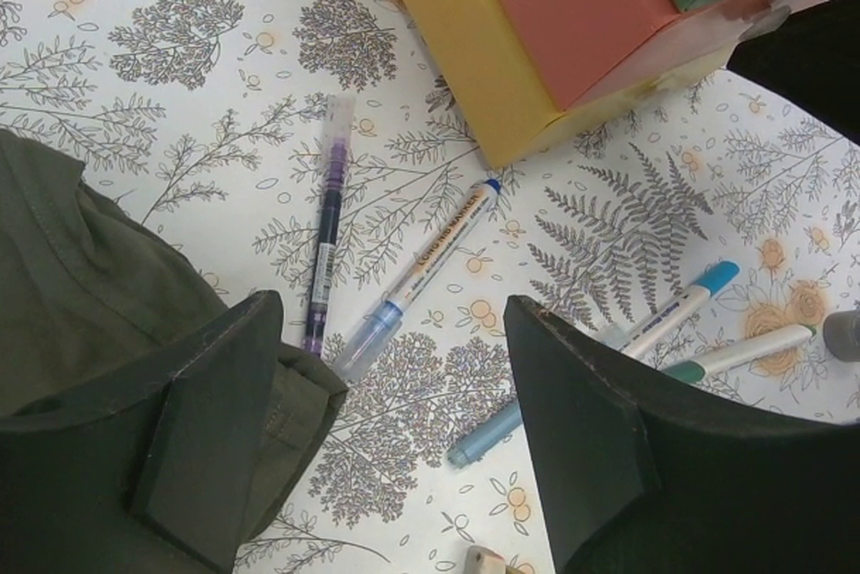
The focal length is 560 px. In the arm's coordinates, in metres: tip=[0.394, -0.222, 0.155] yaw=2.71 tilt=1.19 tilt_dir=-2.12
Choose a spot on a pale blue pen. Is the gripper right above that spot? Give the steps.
Pale blue pen: pixel (682, 306)
Spot straight below the gripper: (322, 352)
Gap right in the picture: about 0.207 m
Gap up in the picture: about 0.033 m
Picture right, in the arm's axes = (cos(yaw), sin(yaw)) = (cos(2.71), sin(2.71)) = (-0.908, 0.418)
Picture up, in the arm's axes = (-sin(yaw), cos(yaw)) = (-0.418, -0.908)
Move = gap right * picture right + gap up * picture up = 0.207 * (-0.908, 0.418) + 0.033 * (-0.418, -0.908) = (-0.202, 0.057) m
Goal = tip + move = (0.394, -0.222) + (-0.202, 0.057) = (0.192, -0.165) m
Length of the move = sqrt((-0.202)^2 + 0.057^2) = 0.210 m
Lined up (within 0.02 m)? 0.210 >= 0.02, so no
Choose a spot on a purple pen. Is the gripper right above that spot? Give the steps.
Purple pen: pixel (341, 108)
Spot straight below the gripper: (322, 352)
Gap right in the picture: about 0.003 m
Gap up in the picture: about 0.129 m
Picture right, in the arm's axes = (cos(yaw), sin(yaw)) = (cos(2.71), sin(2.71)) = (-0.908, 0.418)
Picture up, in the arm's axes = (-sin(yaw), cos(yaw)) = (-0.418, -0.908)
Move = gap right * picture right + gap up * picture up = 0.003 * (-0.908, 0.418) + 0.129 * (-0.418, -0.908) = (-0.057, -0.116) m
Goal = tip + move = (0.394, -0.222) + (-0.057, -0.116) = (0.337, -0.338) m
Length of the move = sqrt((-0.057)^2 + (-0.116)^2) = 0.129 m
Lined up (within 0.02 m)? 0.129 >= 0.02, so no
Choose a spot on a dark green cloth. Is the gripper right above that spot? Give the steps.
Dark green cloth: pixel (71, 291)
Spot straight below the gripper: (322, 352)
Gap right in the picture: about -0.103 m
Gap up in the picture: about 0.016 m
Picture right, in the arm's axes = (cos(yaw), sin(yaw)) = (cos(2.71), sin(2.71)) = (-0.908, 0.418)
Picture up, in the arm's axes = (-sin(yaw), cos(yaw)) = (-0.418, -0.908)
Move = gap right * picture right + gap up * picture up = -0.103 * (-0.908, 0.418) + 0.016 * (-0.418, -0.908) = (0.087, -0.058) m
Goal = tip + move = (0.394, -0.222) + (0.087, -0.058) = (0.481, -0.280) m
Length of the move = sqrt(0.087^2 + (-0.058)^2) = 0.105 m
Lined up (within 0.02 m)? 0.105 >= 0.02, so no
